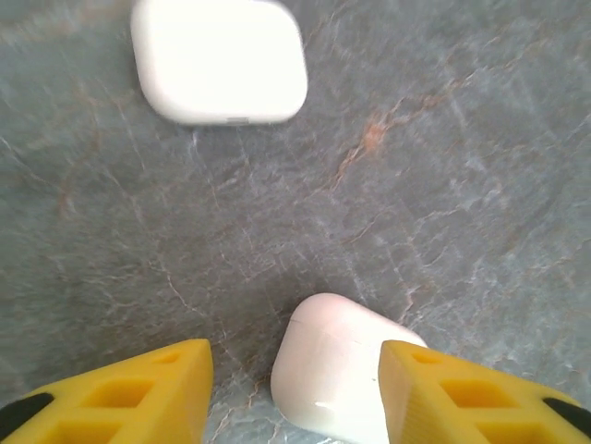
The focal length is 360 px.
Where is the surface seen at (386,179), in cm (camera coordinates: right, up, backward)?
(4.3, 1.9, -16.4)

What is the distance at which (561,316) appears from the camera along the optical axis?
0.665 feet

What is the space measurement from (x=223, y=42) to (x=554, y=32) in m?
0.255

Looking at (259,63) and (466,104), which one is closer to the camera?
(259,63)

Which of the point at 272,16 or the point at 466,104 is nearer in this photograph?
the point at 272,16

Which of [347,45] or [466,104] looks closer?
[347,45]

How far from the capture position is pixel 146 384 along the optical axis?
6.8 centimetres

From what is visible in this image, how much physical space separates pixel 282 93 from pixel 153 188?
0.180 feet

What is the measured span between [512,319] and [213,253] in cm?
15.8

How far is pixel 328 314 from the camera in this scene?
12.0 centimetres

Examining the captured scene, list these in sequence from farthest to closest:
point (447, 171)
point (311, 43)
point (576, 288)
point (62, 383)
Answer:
1. point (576, 288)
2. point (447, 171)
3. point (311, 43)
4. point (62, 383)

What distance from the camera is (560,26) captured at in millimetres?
256

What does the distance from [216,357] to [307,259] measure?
0.048 metres

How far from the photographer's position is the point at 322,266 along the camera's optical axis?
0.470ft

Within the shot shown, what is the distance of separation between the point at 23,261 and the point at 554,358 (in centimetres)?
24.5

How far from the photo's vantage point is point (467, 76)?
0.663 ft

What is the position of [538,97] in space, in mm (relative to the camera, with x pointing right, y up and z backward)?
(158, 80, -229)

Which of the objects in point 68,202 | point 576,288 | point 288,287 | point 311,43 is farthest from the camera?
point 576,288

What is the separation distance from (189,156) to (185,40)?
0.122 ft

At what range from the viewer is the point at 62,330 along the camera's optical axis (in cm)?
10.4

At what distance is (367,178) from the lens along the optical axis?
0.160m

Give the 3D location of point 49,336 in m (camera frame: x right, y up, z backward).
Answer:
(-0.069, -0.032, -0.102)

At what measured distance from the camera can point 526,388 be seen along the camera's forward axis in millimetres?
65
